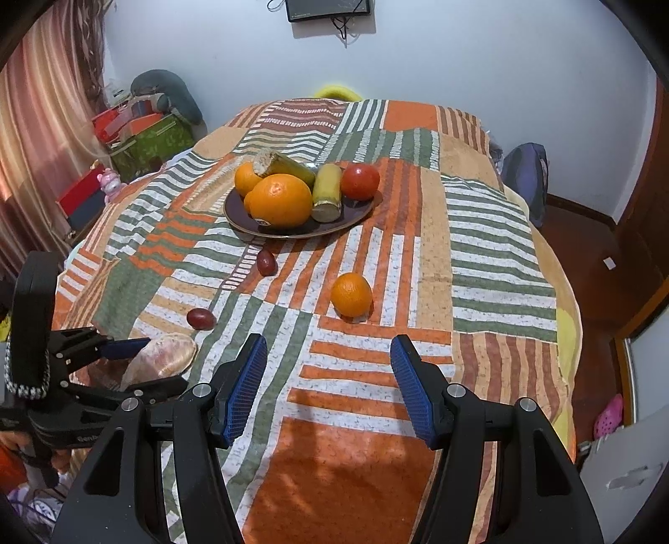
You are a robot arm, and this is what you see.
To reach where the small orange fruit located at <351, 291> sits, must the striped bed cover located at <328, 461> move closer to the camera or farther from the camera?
Farther
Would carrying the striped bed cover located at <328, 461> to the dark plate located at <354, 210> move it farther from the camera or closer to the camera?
Farther
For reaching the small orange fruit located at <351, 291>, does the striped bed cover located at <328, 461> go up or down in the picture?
Up
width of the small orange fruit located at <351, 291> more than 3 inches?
Nope
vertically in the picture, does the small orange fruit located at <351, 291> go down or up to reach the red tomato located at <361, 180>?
Up
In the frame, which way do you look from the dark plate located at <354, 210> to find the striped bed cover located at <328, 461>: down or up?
Down
